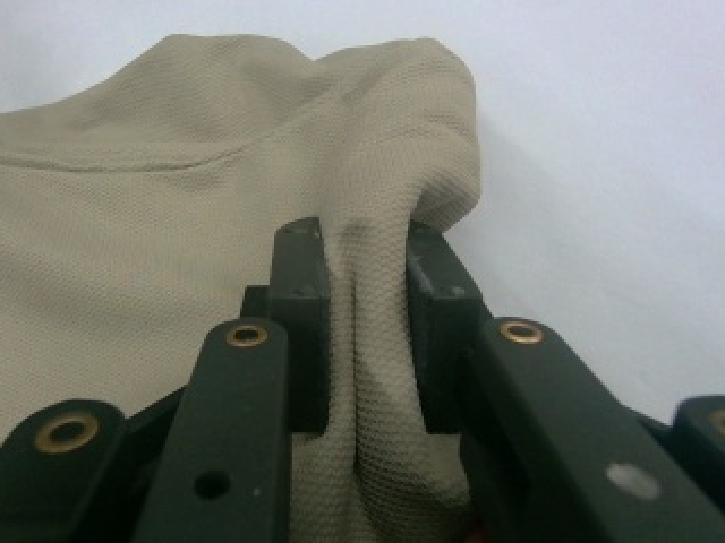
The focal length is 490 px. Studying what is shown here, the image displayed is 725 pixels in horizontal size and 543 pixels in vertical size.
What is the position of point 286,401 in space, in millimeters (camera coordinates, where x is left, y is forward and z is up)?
(10, 61, -16)

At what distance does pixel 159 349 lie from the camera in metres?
0.12

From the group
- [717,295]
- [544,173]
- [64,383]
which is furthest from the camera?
[544,173]

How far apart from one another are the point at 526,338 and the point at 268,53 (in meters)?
0.13

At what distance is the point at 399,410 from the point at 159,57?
145 mm

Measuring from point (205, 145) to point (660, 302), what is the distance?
0.14 m

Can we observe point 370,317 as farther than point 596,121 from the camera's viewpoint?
No

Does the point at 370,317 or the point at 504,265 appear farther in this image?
the point at 504,265

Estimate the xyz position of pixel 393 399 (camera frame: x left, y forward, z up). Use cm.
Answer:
(-0.5, 8.1, -2.1)

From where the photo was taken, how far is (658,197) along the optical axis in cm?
15.5

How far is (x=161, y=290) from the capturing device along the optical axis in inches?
4.82

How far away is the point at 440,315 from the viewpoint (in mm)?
79

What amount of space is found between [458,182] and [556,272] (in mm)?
53

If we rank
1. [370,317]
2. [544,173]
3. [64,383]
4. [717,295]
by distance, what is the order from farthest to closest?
[544,173] > [717,295] > [64,383] > [370,317]

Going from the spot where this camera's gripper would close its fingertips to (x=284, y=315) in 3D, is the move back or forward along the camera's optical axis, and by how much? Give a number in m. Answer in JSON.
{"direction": "back", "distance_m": 0.036}

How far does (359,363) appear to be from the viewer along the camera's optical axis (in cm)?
8.5

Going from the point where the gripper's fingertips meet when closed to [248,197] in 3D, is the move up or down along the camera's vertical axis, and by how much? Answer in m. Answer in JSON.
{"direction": "up", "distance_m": 0.029}

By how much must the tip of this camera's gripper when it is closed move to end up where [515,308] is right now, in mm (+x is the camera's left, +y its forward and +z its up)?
(-42, 24, -4)

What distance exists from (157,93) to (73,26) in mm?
106

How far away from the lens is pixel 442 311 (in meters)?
0.08

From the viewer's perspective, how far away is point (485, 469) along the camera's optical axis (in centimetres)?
7.2

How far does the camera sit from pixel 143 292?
12.2 cm

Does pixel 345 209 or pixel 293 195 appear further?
pixel 293 195

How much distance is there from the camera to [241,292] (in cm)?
12.5

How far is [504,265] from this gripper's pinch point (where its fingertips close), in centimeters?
5.3

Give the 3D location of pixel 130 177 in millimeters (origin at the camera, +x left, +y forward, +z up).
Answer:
(72, 147, 29)

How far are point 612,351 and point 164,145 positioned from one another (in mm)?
142
